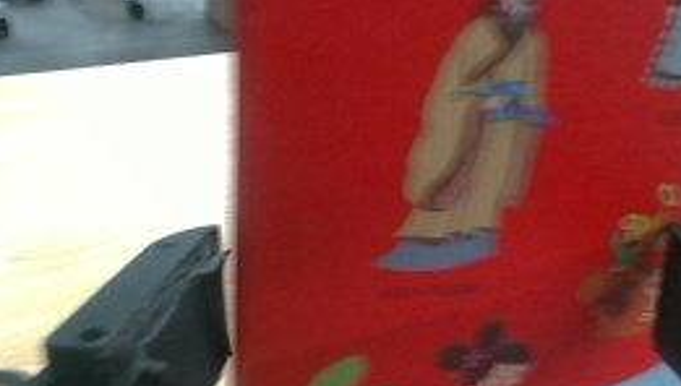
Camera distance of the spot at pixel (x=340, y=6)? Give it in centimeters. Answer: Maybe 6.4 centimeters.
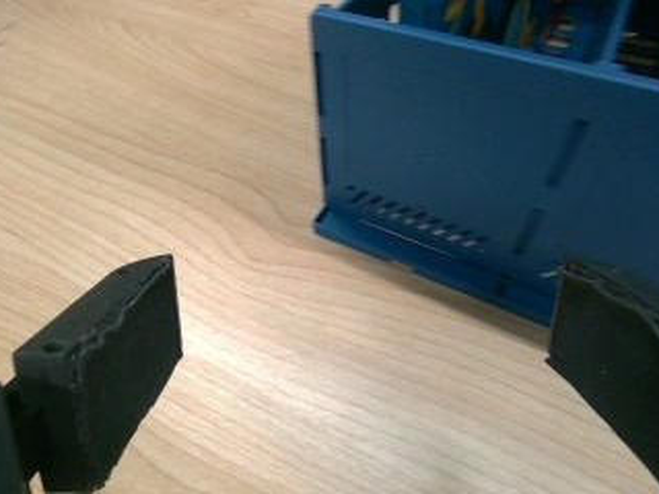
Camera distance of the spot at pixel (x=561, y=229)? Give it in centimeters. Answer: Maybe 14.8 centimeters.
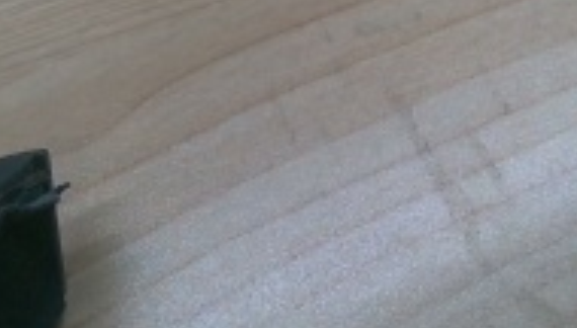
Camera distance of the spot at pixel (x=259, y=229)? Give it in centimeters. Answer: Maybe 10.4 centimeters.
